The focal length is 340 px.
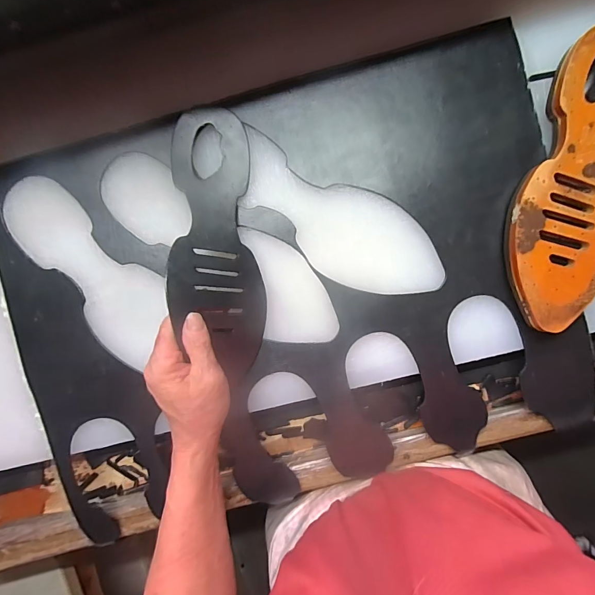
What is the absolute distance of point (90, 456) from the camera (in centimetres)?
41.6

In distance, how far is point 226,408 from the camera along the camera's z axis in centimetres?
31.7

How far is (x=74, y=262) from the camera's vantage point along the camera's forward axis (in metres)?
0.380

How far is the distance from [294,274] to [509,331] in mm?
237

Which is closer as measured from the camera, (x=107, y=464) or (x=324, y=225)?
(x=324, y=225)

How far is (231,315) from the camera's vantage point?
34.6 centimetres

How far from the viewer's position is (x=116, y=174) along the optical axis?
0.379 meters

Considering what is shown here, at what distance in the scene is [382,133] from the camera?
0.359 m

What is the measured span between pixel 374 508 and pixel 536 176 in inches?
13.81

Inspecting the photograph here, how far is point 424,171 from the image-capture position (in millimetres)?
359

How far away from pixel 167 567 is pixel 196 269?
26.7 cm

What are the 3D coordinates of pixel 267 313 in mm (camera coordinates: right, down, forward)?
(-30, 17, 365)

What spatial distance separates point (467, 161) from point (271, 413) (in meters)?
0.355

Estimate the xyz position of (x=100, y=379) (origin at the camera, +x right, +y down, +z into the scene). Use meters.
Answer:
(-0.210, 0.088, 0.376)

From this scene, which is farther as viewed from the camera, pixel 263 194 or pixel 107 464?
pixel 107 464

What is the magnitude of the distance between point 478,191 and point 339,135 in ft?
0.510

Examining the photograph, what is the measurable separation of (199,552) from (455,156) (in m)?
0.462

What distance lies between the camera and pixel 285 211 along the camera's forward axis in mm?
364

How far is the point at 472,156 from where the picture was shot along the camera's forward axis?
1.168ft

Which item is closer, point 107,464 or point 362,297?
point 362,297

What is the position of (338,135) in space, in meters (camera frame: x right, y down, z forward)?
(0.044, -0.168, 0.362)
